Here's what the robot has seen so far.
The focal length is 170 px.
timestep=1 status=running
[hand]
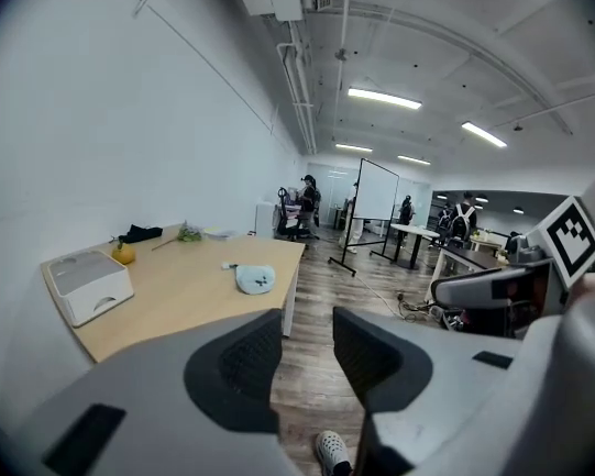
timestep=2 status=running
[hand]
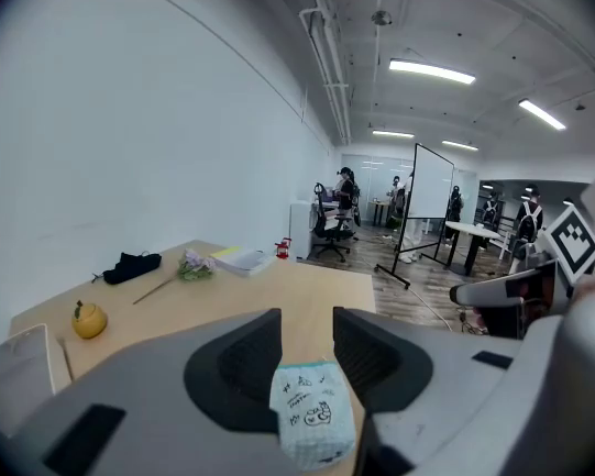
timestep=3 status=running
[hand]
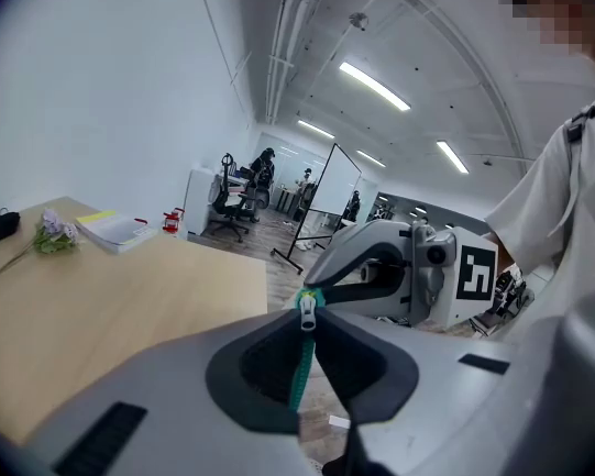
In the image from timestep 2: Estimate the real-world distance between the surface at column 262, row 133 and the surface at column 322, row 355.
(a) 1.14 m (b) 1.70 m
b
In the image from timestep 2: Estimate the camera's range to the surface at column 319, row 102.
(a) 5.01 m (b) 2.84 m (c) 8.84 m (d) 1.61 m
b
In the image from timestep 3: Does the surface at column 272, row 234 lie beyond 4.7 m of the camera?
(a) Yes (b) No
b
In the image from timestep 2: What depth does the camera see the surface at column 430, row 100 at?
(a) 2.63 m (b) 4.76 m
a
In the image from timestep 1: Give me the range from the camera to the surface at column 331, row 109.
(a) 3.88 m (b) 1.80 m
a
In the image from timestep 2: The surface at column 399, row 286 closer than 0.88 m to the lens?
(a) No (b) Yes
a
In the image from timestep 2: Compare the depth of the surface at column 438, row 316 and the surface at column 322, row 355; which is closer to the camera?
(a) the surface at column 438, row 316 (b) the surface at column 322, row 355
b
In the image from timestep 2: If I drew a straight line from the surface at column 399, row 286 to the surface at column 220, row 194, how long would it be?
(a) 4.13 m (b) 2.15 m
b
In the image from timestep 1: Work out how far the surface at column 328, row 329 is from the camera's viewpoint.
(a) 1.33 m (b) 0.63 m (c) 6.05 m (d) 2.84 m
a
